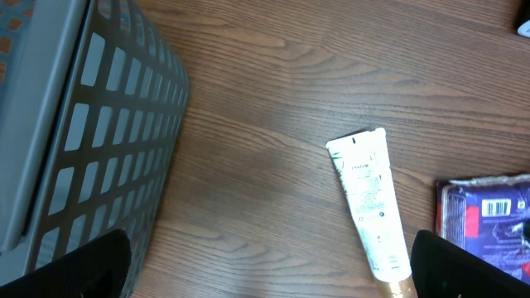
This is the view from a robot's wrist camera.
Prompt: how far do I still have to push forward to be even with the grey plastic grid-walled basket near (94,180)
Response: approx. 3.0in

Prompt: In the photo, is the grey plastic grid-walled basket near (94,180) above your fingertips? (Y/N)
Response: Y

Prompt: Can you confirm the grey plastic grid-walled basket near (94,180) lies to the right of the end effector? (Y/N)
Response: N

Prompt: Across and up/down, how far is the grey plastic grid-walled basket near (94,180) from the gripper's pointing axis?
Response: left 4.4in, then down 0.9in

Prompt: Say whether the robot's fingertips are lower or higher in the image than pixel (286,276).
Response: higher

